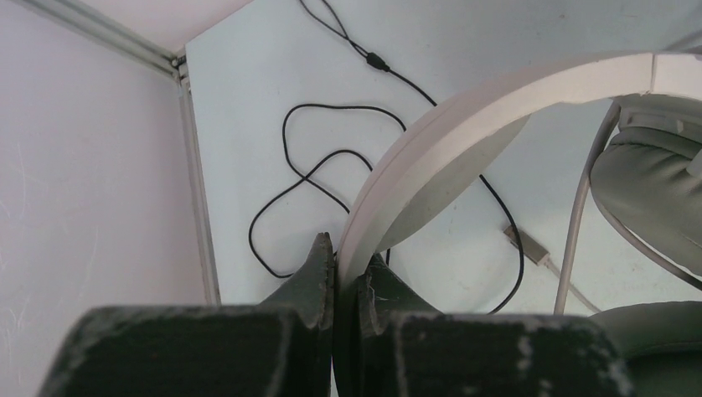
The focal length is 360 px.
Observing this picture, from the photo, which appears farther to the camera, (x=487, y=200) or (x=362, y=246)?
(x=487, y=200)

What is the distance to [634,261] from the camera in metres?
0.328

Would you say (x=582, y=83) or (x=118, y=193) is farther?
(x=118, y=193)

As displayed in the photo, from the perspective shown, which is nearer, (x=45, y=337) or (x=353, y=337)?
(x=353, y=337)

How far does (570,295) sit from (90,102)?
652 mm

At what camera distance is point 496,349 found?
0.105 feet

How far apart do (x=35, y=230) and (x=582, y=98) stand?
53.1cm

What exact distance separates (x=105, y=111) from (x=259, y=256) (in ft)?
1.036

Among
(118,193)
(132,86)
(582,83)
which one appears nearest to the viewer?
(582,83)

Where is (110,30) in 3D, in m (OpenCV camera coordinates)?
(-0.373, -0.261, 0.560)

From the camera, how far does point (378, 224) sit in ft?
0.319

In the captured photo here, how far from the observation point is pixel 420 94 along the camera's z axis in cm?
43.5

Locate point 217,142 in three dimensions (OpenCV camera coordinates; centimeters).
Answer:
(-20.8, -8.7, 56.3)

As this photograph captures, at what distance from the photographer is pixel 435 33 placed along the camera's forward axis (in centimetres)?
43.7

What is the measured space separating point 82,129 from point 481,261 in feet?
1.787

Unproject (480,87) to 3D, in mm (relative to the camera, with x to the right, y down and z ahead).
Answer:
(36, -31, 99)

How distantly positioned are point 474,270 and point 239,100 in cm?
41.6

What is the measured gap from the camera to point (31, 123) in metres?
0.440

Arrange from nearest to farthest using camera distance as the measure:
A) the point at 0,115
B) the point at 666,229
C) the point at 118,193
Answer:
the point at 666,229 < the point at 0,115 < the point at 118,193

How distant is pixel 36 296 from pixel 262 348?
0.500m

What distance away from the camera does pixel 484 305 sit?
1.234ft

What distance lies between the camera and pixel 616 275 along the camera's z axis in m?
0.332

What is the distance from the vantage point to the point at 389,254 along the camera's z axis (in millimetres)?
426
